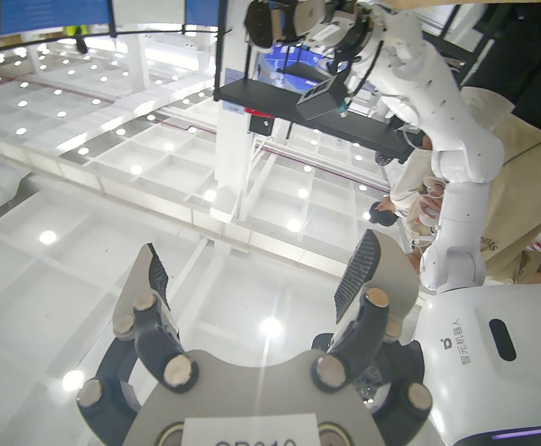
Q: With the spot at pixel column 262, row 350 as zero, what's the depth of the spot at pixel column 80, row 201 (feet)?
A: Just about 2.8 feet.
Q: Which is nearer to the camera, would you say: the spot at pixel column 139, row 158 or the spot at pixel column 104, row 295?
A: That would be the spot at pixel column 104, row 295.
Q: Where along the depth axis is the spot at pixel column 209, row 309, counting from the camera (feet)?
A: Roughly 12.1 feet.
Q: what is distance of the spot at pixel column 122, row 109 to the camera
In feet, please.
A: Maybe 15.8 feet.
